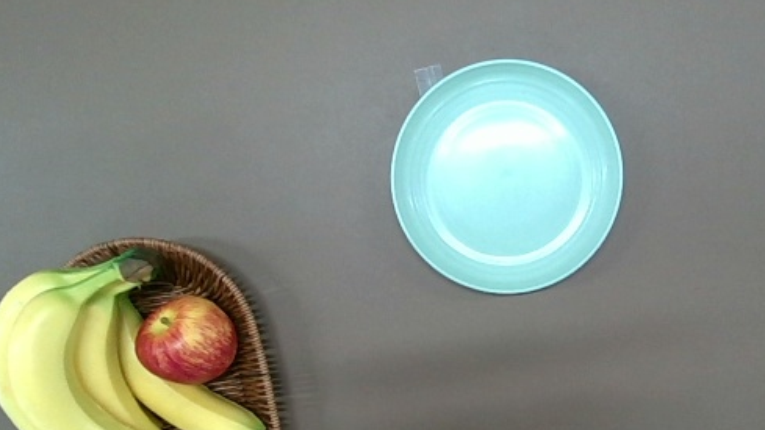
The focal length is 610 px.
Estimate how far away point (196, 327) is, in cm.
49.0
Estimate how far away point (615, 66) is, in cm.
52.4
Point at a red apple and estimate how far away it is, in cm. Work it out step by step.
Pixel: (185, 341)
Edges: (155, 374), (221, 308)
Apparent size = √((221 − 155)² + (374 − 308)²) = 93 px
Real size ≈ 7.3 cm
Distance = focal length × real size ÷ apparent size = 610 × 7.3 ÷ 93 = 47.9 cm
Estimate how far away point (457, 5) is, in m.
0.519
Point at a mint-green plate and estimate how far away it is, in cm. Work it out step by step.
Pixel: (506, 154)
Edges: (506, 60), (506, 293)
Apparent size = 293 − 60 = 233 px
Real size ≈ 19.8 cm
Distance = focal length × real size ÷ apparent size = 610 × 19.8 ÷ 233 = 51.8 cm
